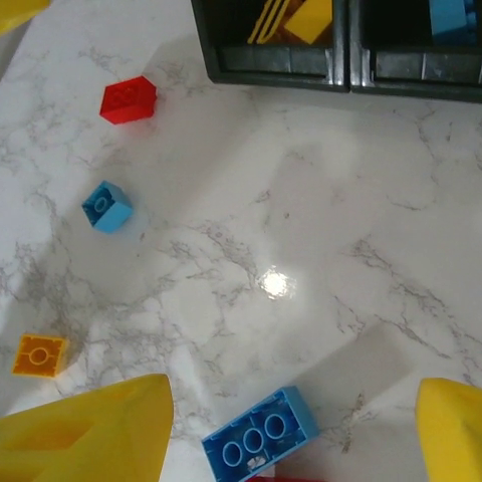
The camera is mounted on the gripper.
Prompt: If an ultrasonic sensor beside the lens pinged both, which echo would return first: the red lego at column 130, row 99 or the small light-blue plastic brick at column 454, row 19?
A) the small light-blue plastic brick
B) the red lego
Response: A

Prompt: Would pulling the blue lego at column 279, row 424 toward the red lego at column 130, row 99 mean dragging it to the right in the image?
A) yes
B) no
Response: B

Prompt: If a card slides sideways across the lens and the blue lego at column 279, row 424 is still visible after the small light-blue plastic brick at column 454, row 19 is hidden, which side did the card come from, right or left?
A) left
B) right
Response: B

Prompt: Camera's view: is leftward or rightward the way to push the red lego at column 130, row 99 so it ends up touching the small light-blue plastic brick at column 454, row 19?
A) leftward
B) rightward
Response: B

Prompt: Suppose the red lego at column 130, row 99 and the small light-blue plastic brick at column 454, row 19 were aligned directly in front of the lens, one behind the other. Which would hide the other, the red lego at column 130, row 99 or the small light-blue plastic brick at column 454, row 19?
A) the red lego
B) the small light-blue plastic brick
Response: B

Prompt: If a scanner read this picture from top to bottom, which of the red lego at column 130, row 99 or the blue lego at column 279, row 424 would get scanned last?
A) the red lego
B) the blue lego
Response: B

